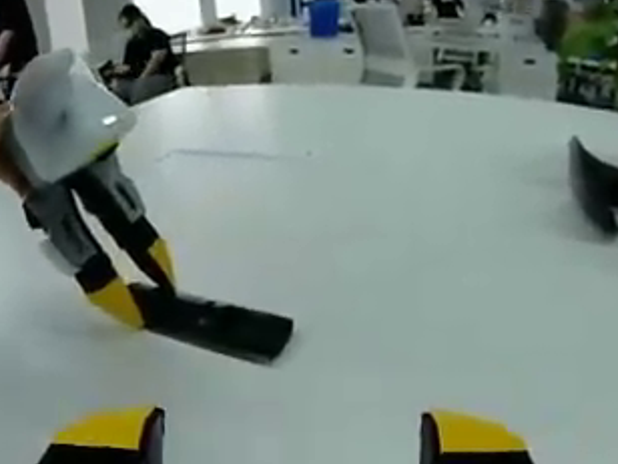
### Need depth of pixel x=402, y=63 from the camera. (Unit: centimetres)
around 196.7 cm

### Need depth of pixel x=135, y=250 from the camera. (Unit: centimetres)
around 31.2 cm

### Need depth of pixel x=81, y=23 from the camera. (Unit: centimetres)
around 314.5 cm

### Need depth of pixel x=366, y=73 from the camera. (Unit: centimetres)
around 223.1 cm

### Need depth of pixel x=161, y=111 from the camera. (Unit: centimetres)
around 98.1 cm

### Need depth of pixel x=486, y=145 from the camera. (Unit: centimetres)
around 62.5 cm

